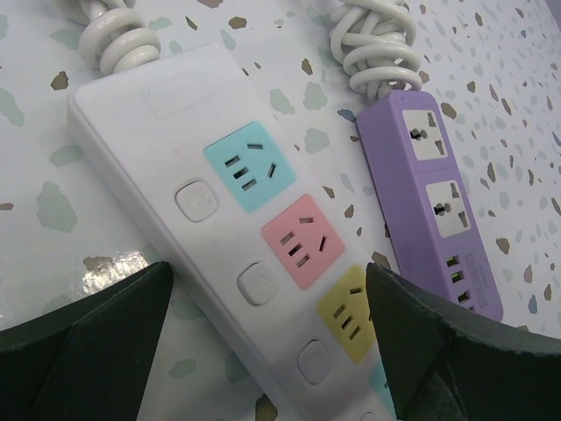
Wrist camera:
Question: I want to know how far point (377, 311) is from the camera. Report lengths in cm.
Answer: 13.0 cm from the camera.

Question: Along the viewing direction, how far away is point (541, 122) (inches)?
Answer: Close to 15.8 in.

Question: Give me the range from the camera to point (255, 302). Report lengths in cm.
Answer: Estimated at 13.6 cm.

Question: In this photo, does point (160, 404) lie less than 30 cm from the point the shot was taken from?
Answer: Yep.

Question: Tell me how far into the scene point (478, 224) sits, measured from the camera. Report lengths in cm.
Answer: Around 28.3 cm.

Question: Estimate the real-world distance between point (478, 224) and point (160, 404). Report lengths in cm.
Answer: Roughly 26.5 cm in a straight line.

